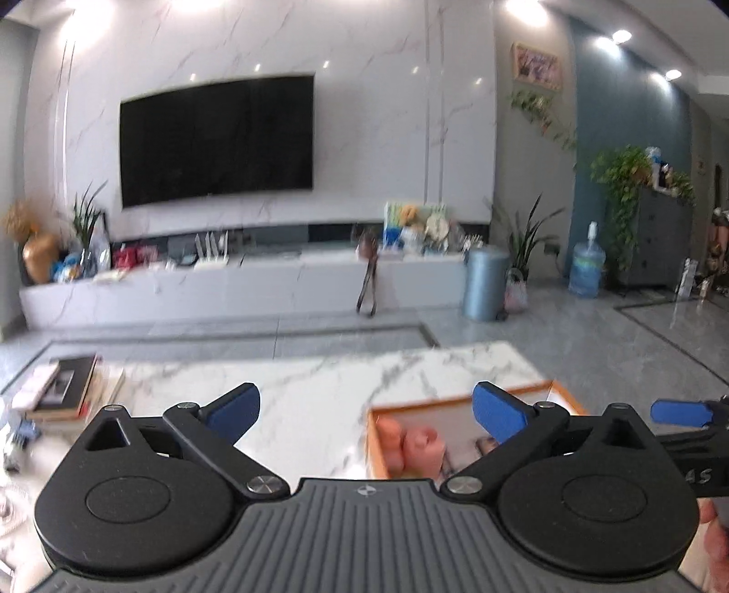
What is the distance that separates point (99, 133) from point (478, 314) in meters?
2.556

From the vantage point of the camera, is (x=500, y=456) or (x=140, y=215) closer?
(x=500, y=456)

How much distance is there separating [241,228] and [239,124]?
2.006 ft

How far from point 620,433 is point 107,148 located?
2.368 meters

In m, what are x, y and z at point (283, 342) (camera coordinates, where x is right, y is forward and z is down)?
(-0.396, 1.592, 0.183)

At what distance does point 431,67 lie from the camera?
1.643 m

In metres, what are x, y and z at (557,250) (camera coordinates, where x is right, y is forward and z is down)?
(1.453, 2.273, -0.409)

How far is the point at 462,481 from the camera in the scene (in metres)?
0.061

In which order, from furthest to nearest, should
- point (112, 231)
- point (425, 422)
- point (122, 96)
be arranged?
point (112, 231) → point (122, 96) → point (425, 422)

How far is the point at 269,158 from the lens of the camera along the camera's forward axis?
1649mm

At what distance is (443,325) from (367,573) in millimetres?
1791

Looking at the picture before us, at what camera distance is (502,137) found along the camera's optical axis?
188.2cm

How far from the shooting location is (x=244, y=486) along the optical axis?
0.193 ft

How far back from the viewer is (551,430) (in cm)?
7.6

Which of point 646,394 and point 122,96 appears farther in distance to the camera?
point 122,96

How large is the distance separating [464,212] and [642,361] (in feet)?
4.629

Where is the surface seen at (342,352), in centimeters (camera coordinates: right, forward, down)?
(-10.6, 153.1, 21.9)

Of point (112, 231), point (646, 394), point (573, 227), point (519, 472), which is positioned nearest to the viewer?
point (519, 472)

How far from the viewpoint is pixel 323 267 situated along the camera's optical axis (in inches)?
70.68

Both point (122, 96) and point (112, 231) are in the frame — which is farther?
point (112, 231)

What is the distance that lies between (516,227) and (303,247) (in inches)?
54.37

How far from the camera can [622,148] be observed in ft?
6.349

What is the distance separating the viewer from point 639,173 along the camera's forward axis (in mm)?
1784
